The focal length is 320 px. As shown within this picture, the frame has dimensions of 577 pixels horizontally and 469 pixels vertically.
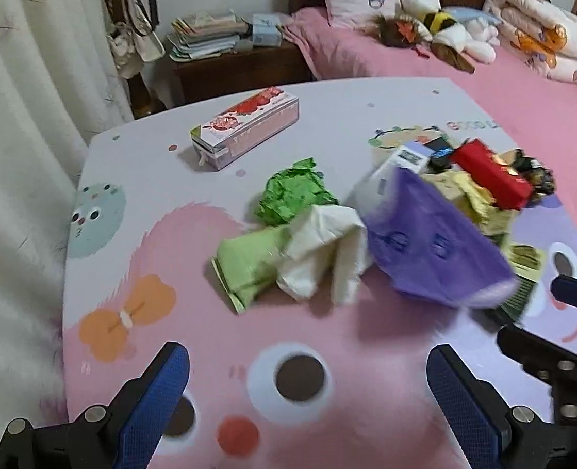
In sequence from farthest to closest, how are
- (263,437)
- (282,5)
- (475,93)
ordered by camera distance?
(282,5), (475,93), (263,437)

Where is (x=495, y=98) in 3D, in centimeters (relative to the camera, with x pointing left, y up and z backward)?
(-61.0, 42.6, -74.9)

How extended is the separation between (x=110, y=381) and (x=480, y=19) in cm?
172.8

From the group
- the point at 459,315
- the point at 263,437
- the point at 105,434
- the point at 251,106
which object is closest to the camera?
the point at 105,434

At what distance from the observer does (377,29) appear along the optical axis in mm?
945

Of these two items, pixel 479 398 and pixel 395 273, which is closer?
pixel 479 398

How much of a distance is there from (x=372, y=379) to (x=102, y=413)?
0.21 meters

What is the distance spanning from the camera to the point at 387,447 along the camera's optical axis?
19.4cm

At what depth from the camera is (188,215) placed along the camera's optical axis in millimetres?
328

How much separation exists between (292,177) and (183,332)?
17.8cm

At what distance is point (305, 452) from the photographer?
197 mm

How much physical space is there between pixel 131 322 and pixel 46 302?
18.4cm

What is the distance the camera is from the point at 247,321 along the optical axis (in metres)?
0.26

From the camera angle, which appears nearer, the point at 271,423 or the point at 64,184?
the point at 271,423

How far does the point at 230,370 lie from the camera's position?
23.6cm

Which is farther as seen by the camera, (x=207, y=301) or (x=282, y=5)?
(x=282, y=5)

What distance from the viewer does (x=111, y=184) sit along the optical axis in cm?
36.6

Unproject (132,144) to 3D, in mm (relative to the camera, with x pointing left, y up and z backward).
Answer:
(226, 133, -410)

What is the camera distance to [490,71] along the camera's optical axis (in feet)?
2.87

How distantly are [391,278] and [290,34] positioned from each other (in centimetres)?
108.5

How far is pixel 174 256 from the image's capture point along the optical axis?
300mm

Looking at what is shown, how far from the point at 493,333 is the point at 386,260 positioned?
12.6 cm

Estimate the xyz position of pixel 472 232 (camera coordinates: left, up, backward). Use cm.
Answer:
(-13.4, 0.3, -20.7)
